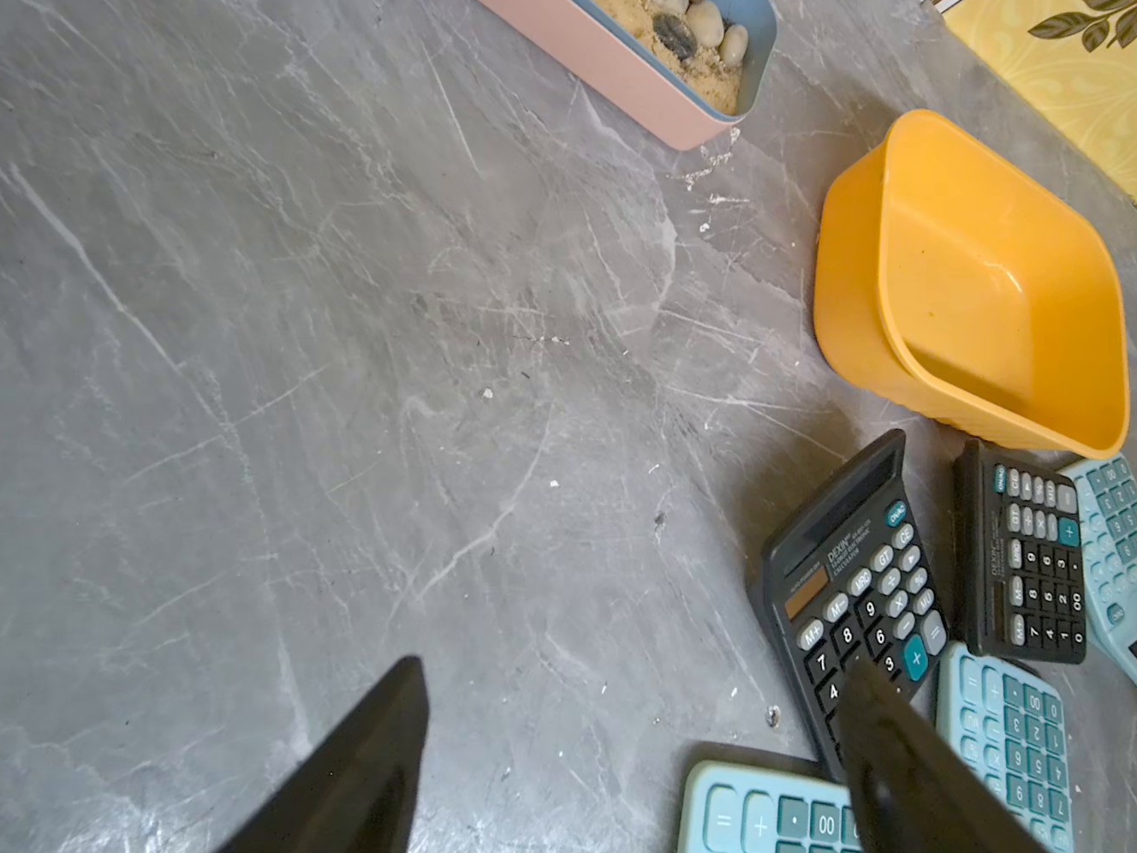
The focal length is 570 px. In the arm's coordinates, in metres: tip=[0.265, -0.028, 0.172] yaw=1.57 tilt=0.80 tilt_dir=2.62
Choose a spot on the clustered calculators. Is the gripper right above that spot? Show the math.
Clustered calculators: at (856, 579)
Where the gripper would land: (444, 573)
Offset right in the image ~ 0.212 m
Offset up in the image ~ -0.013 m
Image right, in the arm's axes = (cos(yaw), sin(yaw)) = (cos(1.57), sin(1.57)) = (0.001, 1.000)
Image up, in the arm's axes = (-sin(yaw), cos(yaw)) = (-1.000, 0.001)
Move = offset right * image right + offset up * image up = 0.212 * (0.001, 1.000) + (-0.013) * (-1.000, 0.001) = (0.013, 0.212) m
Target = tip + move = (0.265, -0.028) + (0.013, 0.212) = (0.278, 0.184) m
Length of the move = sqrt(0.013**2 + 0.212**2) = 0.212 m
Lined up (within 0.02 m)? 0.212 >= 0.02, so no
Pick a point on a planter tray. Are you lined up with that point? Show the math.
Planter tray: at (598, 44)
Where the gripper would land: (444, 573)
Offset right in the image ~ 0.055 m
Offset up in the image ~ 0.234 m
Image right, in the arm's axes = (cos(yaw), sin(yaw)) = (cos(1.57), sin(1.57)) = (0.001, 1.000)
Image up, in the arm's axes = (-sin(yaw), cos(yaw)) = (-1.000, 0.001)
Move = offset right * image right + offset up * image up = 0.055 * (0.001, 1.000) + 0.234 * (-1.000, 0.001) = (-0.234, 0.055) m
Target = tip + move = (0.265, -0.028) + (-0.234, 0.055) = (0.031, 0.027) m
Length of the move = sqrt((-0.234)**2 + 0.055**2) = 0.240 m
Lined up (within 0.02 m)? 0.240 >= 0.02, so no
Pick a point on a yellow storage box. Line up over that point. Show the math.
Yellow storage box: at (865, 294)
Where the gripper would land: (444, 573)
Offset right in the image ~ 0.209 m
Offset up in the image ~ 0.130 m
Image right, in the arm's axes = (cos(yaw), sin(yaw)) = (cos(1.57), sin(1.57)) = (0.001, 1.000)
Image up, in the arm's axes = (-sin(yaw), cos(yaw)) = (-1.000, 0.001)
Move = offset right * image right + offset up * image up = 0.209 * (0.001, 1.000) + 0.130 * (-1.000, 0.001) = (-0.130, 0.209) m
Target = tip + move = (0.265, -0.028) + (-0.130, 0.209) = (0.135, 0.181) m
Length of the move = sqrt((-0.130)**2 + 0.209**2) = 0.246 m
Lined up to begin with (within 0.02 m)? 0.246 >= 0.02, so no
